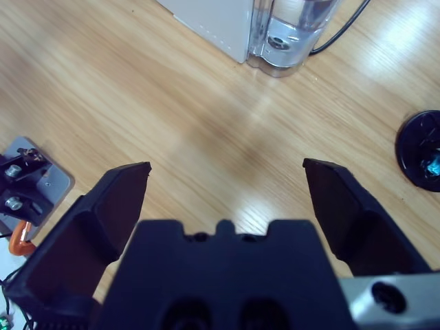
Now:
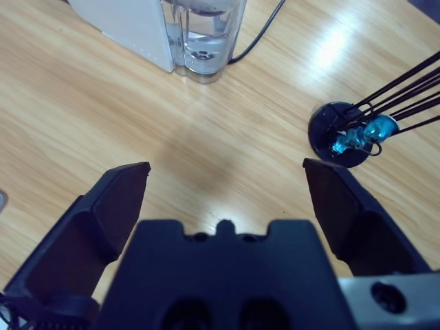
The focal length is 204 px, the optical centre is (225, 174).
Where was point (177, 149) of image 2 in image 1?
[239, 149]
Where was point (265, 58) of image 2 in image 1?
[352, 50]
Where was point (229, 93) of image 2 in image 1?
[304, 90]
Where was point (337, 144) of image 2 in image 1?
[435, 163]
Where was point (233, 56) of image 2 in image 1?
[315, 47]
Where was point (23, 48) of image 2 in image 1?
[94, 29]
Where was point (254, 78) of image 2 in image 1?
[336, 73]
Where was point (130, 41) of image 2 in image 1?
[204, 27]
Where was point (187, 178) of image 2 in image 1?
[247, 181]
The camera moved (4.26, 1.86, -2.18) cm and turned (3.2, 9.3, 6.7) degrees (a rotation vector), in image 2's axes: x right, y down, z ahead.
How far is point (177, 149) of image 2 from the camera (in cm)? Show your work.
Same point in image 1: (239, 149)
Lens distortion: small
Without the rotation = (239, 149) rotated by (-3.2, -9.3, -6.7) degrees = (204, 161)
Parallax in x = 204 − 177 = 27 px
Pixels from centre = 204 − 225 = -21 px
Depth = (focal length × move right − pixels from centre × move ahead) ÷ parallax = (204 × 4.26 − (-21) × (-2.18)) ÷ 27 = (869.04 − 45.78) ÷ 27 = 823.26 ÷ 27 = 30.5 cm
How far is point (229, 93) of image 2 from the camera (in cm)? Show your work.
Same point in image 1: (304, 90)
Lens distortion: small
Without the rotation = (304, 90) rotated by (-3.2, -9.3, -6.7) degrees = (258, 100)
Parallax in x = 258 − 229 = 29 px
Pixels from centre = 258 − 225 = 33 px
Depth = (focal length × move right − pixels from centre × move ahead) ÷ parallax = (204 × 4.26 − 33 × (-2.18)) ÷ 29 = (869.04 − (-71.94)) ÷ 29 = 940.98 ÷ 29 = 32.4 cm
